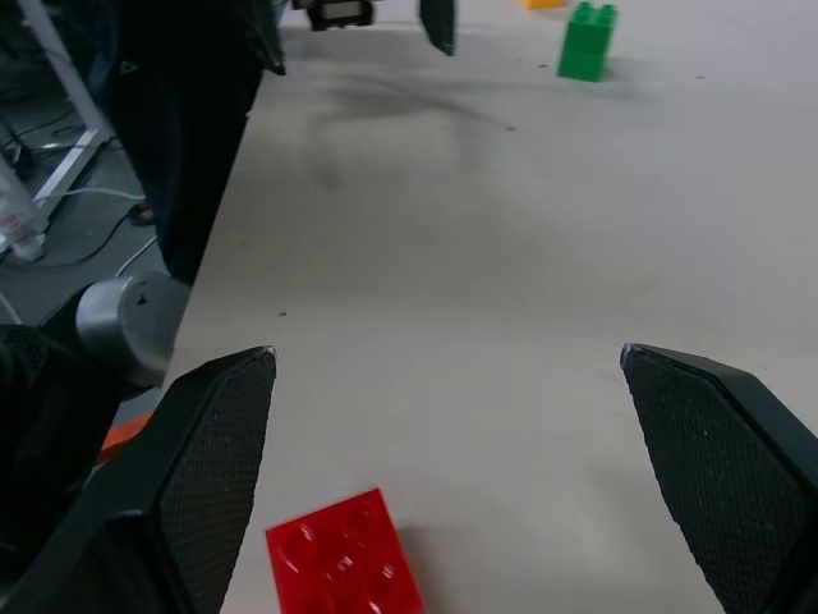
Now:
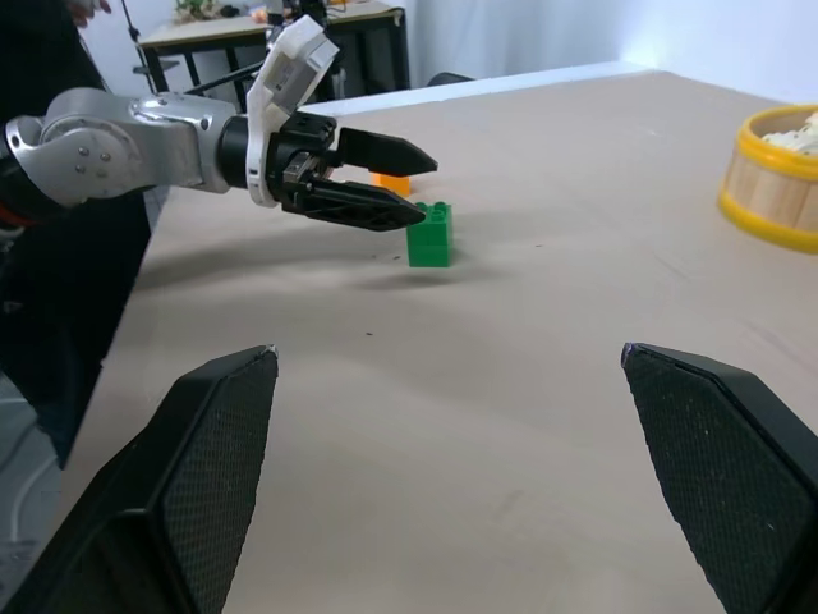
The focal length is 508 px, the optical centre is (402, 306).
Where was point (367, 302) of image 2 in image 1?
[508, 101]
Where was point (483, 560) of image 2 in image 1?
[608, 322]
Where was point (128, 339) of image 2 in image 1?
[270, 94]
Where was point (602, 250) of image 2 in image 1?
[770, 95]
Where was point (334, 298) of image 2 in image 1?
[474, 92]
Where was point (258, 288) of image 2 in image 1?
[397, 70]
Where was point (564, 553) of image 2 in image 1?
[686, 331]
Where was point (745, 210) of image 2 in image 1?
out of view
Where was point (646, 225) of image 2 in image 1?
out of view
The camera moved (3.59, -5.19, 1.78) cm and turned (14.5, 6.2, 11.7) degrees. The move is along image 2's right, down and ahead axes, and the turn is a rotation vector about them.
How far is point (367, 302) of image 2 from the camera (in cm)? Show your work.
Match in image 1: (508, 101)
Lens distortion: small
Without the rotation = (508, 101) rotated by (-14.5, -6.2, -11.7) degrees = (419, 230)
Shift in y = 230 - 302 = -72 px
Pixels from centre = 230 - 306 = -76 px
Depth = (focal length * move down - pixels from centre * move ahead) / shift = (508 * (-5.19) - (-76) * 1.78) / (-72) = (-2636.52 - (-135.28)) / (-72) = -2501.24 / (-72) = 34.7 cm
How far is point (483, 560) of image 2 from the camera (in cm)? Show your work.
Match in image 1: (608, 322)
Lens distortion: small
Without the rotation = (608, 322) rotated by (-14.5, -6.2, -11.7) degrees = (564, 413)
Shift in y = 413 - 560 = -147 px
Pixels from centre = 413 - 306 = 107 px
Depth = (focal length * move down - pixels from centre * move ahead) / shift = (508 * (-5.19) - 107 * 1.78) / (-147) = (-2636.52 - 190.46) / (-147) = -2826.98 / (-147) = 19.2 cm
